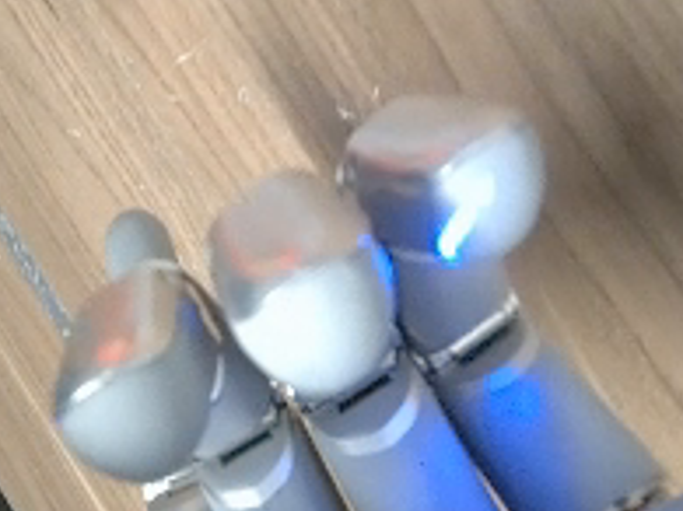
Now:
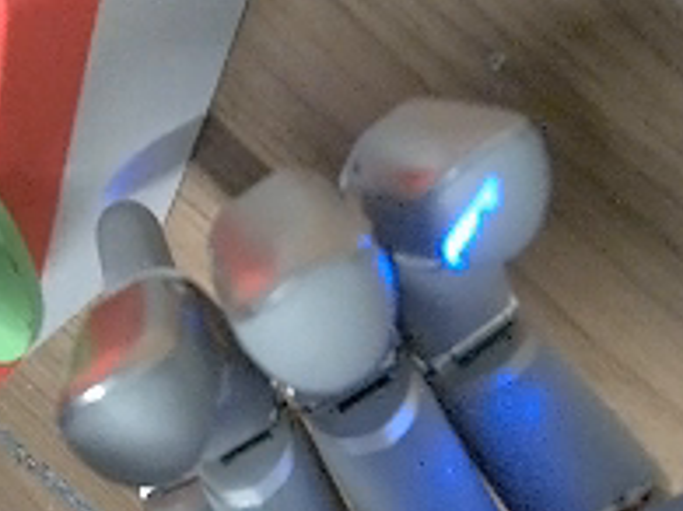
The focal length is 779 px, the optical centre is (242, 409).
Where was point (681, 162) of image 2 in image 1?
out of view
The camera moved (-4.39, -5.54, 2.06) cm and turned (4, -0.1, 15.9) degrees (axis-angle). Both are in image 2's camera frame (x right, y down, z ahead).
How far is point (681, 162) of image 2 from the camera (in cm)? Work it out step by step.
In image 1: out of view, so can't triangulate
Estimated depth: about 14.1 cm
